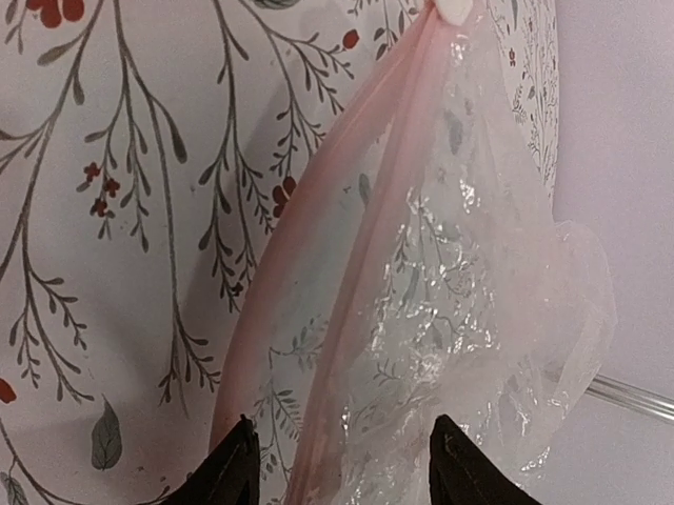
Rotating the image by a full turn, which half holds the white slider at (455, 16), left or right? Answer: right
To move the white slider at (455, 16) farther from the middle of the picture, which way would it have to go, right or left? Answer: right
